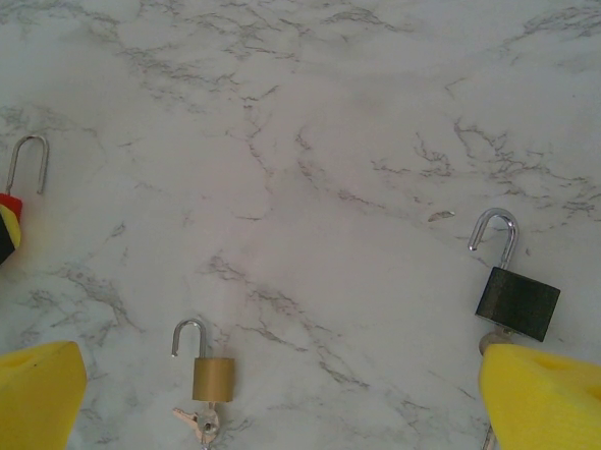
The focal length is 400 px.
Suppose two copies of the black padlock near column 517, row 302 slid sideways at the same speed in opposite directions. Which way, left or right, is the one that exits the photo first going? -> Right
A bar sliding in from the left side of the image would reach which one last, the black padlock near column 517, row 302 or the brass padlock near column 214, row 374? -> The black padlock
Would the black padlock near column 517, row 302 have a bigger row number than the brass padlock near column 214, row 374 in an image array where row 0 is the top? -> No
